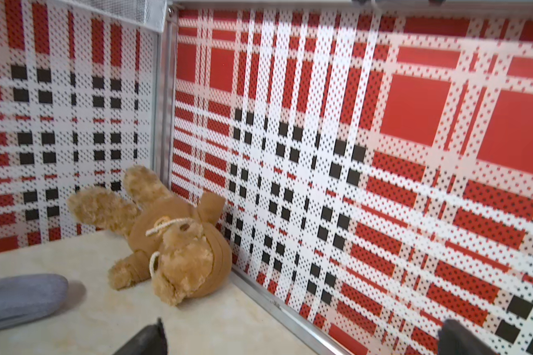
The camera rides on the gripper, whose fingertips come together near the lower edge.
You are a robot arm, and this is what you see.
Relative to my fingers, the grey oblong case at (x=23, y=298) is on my left.
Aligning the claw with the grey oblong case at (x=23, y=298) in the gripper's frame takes 348 millimetres left and 187 millimetres down.
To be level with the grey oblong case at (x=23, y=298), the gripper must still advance 193 millimetres.
